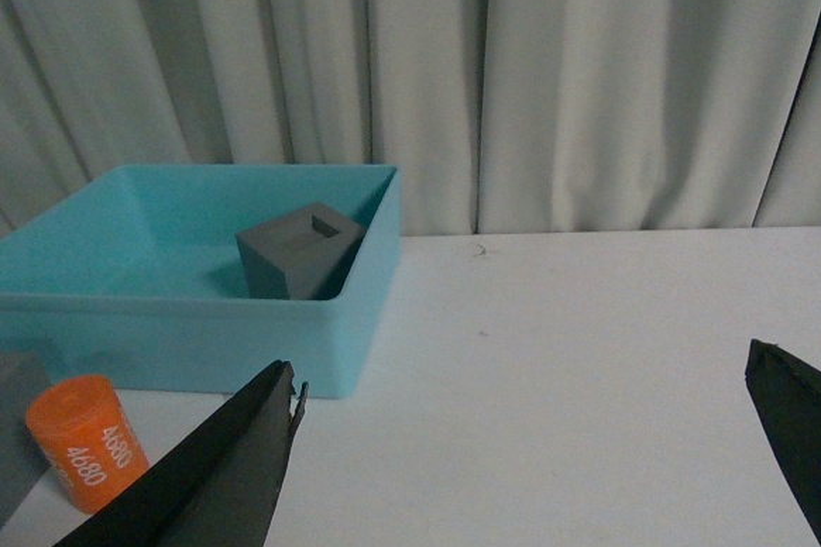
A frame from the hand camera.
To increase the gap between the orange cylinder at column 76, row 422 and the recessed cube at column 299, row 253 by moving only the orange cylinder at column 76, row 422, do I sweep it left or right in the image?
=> left
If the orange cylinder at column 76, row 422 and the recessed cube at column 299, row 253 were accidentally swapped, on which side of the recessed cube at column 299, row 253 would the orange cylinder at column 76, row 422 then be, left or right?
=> right
